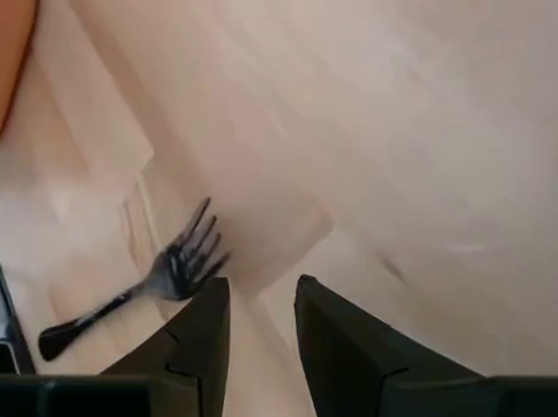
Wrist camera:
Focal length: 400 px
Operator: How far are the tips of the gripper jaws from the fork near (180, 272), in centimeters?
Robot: 6.6 centimeters
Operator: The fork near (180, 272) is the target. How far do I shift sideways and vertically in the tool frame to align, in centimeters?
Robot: left 3.1 centimeters; down 2.2 centimeters
